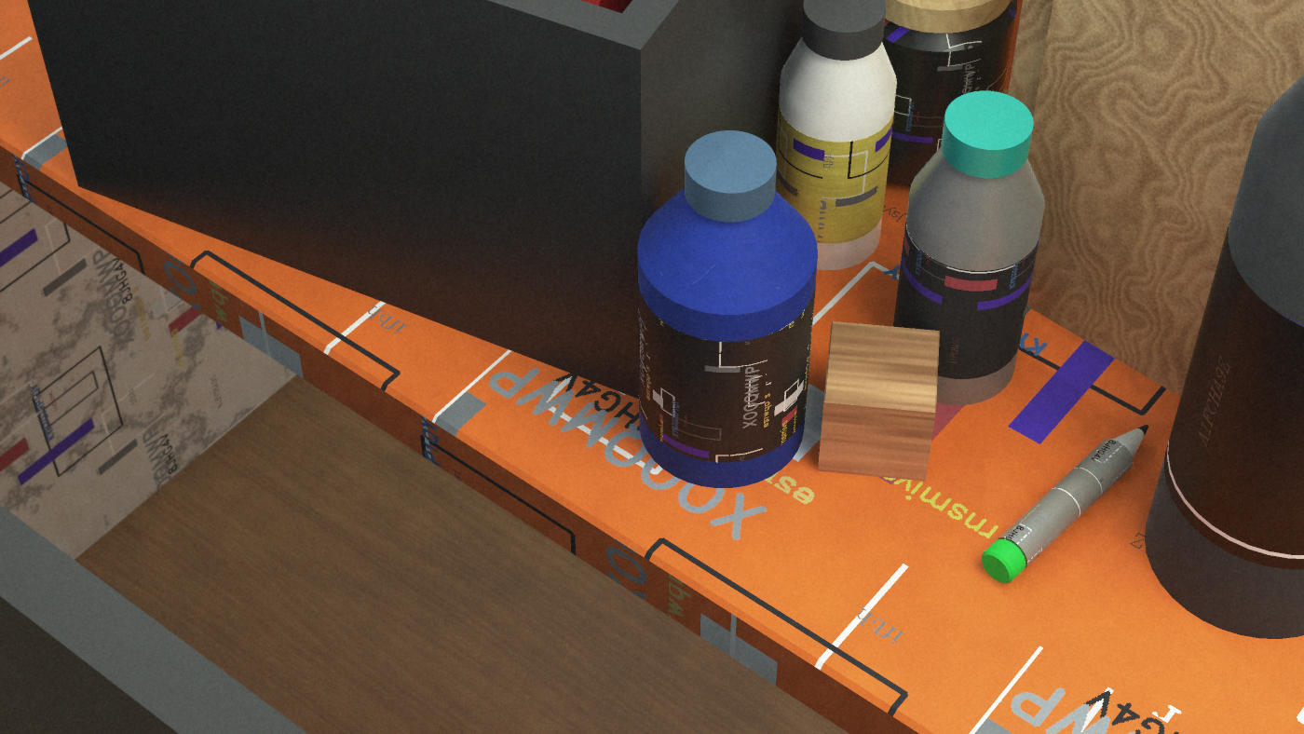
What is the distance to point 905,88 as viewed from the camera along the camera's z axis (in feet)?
2.77

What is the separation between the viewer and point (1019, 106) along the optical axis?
29.07 inches

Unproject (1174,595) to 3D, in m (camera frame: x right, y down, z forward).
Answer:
(0.181, 0.079, 0.748)

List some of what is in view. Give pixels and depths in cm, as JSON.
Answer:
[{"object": "bottle", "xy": [725, 319], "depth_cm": 71.5}]

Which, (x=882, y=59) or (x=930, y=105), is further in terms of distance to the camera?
(x=930, y=105)

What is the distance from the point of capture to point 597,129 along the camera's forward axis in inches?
28.28

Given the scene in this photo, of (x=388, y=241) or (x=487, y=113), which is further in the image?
(x=388, y=241)

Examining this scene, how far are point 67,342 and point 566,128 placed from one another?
1035 mm

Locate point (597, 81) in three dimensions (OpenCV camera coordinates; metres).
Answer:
(-0.018, -0.093, 0.703)

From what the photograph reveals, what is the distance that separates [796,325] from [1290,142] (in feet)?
0.61

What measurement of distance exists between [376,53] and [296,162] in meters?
0.08

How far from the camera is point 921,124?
2.803 feet

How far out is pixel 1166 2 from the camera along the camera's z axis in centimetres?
70.6

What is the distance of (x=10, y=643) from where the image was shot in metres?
0.59

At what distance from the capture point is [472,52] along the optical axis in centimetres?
72.1

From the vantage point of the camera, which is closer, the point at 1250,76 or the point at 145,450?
the point at 1250,76

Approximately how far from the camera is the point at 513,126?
0.74 metres

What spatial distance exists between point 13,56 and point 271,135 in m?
0.20
